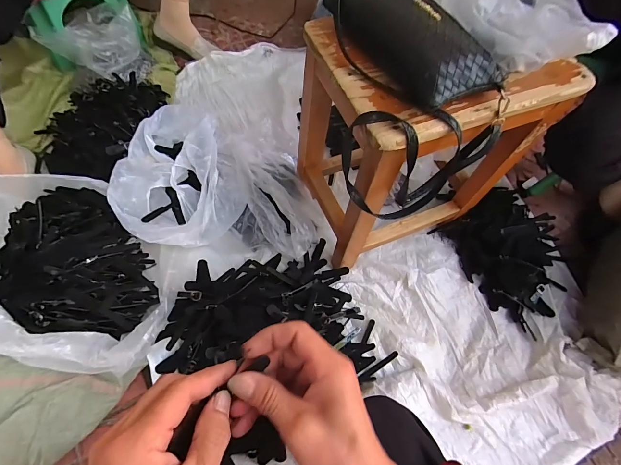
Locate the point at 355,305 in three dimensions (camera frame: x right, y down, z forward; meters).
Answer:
(0.092, 0.148, 0.634)

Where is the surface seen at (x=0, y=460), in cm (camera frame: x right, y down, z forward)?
(-42.0, 31.0, 42.4)

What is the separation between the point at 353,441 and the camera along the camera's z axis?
0.612 ft

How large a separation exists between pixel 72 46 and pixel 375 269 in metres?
0.95

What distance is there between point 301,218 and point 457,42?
35.5 centimetres

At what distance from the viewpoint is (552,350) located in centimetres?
58.7

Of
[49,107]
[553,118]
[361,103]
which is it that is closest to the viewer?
[361,103]

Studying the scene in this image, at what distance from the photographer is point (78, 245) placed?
21.68 inches

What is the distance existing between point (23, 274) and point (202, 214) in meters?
0.31

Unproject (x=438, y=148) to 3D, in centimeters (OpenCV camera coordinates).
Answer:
(15.5, -10.2, 38.2)

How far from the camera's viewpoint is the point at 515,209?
683mm

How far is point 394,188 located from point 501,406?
1.465 feet

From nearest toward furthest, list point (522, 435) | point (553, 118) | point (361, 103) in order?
point (361, 103) < point (553, 118) < point (522, 435)

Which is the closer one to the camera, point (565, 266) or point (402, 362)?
point (402, 362)

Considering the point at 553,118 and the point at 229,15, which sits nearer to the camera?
the point at 553,118

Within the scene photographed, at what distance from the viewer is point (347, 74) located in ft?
1.23

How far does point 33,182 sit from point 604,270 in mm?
1169

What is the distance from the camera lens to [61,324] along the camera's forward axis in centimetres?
50.5

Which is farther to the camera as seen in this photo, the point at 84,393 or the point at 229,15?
the point at 229,15

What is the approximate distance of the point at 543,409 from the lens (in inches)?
21.92

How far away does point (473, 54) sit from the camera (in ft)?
1.08

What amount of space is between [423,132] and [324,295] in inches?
14.20

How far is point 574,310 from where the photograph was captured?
66.9cm
